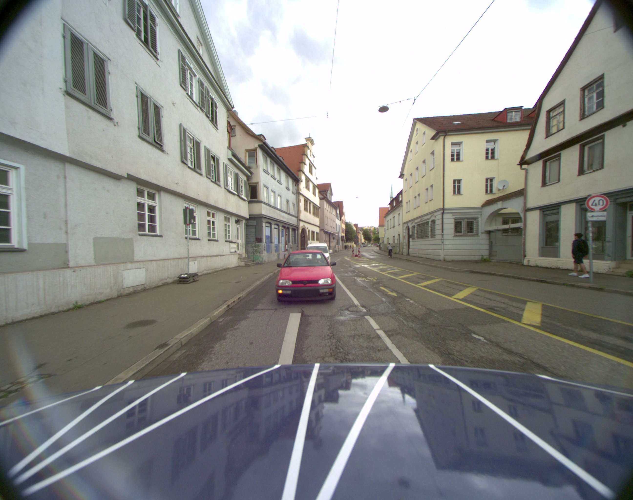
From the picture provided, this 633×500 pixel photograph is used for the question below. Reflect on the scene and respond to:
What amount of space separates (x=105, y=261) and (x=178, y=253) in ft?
10.4

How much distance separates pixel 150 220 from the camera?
26.6 feet

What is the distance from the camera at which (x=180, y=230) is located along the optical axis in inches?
366

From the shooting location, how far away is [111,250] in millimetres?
6245

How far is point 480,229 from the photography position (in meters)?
18.8

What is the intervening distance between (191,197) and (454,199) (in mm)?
19429

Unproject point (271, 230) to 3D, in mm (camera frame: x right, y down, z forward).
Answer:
(-4056, -1898, 19522)

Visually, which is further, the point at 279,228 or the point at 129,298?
the point at 279,228

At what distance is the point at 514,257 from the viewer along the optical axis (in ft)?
60.5

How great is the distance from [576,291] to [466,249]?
39.5 ft

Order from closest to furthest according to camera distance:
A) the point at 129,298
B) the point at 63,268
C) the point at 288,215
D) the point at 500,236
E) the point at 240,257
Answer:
the point at 63,268 < the point at 129,298 < the point at 240,257 < the point at 500,236 < the point at 288,215

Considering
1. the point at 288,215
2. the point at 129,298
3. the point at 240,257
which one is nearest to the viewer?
the point at 129,298

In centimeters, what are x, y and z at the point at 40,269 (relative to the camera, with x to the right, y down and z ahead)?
(-583, 37, 468)

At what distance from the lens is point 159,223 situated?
813 cm

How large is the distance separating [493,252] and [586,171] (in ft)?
28.9

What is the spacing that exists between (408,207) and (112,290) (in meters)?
28.9

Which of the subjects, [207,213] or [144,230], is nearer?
[144,230]

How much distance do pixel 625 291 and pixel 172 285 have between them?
15528 millimetres

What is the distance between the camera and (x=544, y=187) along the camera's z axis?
509 inches

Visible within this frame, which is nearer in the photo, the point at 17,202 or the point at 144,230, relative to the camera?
the point at 17,202

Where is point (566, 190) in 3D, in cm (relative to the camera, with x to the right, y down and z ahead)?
(1305, -325, 1168)

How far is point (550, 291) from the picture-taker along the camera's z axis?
7499 millimetres

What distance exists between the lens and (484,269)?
1323 centimetres
